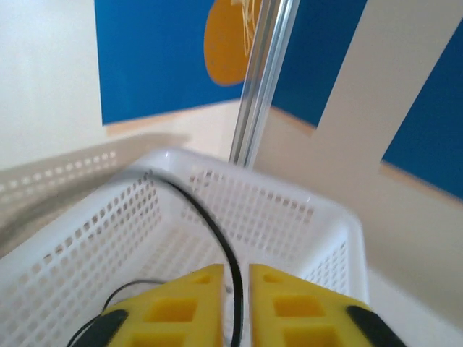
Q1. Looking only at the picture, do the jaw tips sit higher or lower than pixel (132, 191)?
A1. In the picture, the jaw tips appear lower than pixel (132, 191).

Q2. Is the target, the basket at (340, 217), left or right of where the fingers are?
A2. I'm going with right.

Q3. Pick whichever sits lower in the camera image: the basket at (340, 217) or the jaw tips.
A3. The jaw tips are lower in the camera image.

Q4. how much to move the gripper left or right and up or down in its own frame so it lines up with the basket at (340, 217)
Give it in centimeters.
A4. It's 12.1 cm to the right and 11.6 cm down.

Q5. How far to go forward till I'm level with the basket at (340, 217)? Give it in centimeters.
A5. Still 20.3 cm.

